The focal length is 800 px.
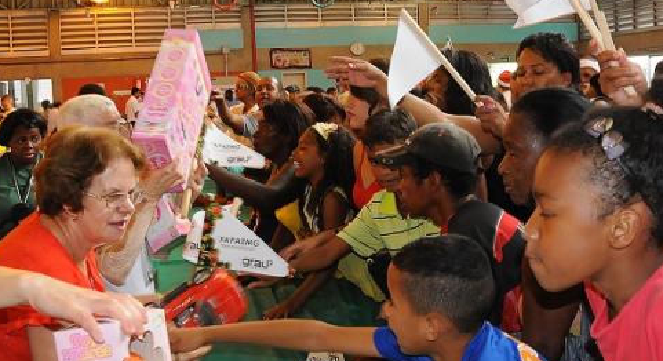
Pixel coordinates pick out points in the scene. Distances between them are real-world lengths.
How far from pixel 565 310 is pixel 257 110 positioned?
5.18 meters

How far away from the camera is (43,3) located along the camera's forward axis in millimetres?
17982

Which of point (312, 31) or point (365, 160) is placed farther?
point (312, 31)

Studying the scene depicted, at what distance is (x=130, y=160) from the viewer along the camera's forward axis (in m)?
2.15

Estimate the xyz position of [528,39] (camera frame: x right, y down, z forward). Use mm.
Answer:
(885, -634, 3567)

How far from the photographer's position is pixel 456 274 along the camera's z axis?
1935 mm

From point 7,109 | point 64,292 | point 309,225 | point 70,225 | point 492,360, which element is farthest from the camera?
point 7,109

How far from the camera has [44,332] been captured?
5.72ft

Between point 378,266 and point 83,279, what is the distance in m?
1.75

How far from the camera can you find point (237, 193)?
4.77 meters

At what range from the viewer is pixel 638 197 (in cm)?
147

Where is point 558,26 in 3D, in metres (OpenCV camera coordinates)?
(5.52, -3.73, 19.26)

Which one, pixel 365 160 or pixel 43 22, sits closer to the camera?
pixel 365 160

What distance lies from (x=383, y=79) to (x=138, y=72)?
15.1m

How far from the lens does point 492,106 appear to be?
3081 millimetres

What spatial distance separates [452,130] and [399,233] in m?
0.83

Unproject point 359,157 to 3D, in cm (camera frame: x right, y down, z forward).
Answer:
(14, -12, 418)

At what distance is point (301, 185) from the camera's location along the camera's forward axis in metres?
4.88

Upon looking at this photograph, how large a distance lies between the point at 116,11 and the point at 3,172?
14054 millimetres

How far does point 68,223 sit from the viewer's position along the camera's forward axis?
81.4 inches

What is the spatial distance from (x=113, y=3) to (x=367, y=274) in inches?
612

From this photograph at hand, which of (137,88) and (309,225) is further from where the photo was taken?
(137,88)

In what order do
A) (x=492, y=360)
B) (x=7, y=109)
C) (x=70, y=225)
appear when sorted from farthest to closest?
1. (x=7, y=109)
2. (x=70, y=225)
3. (x=492, y=360)
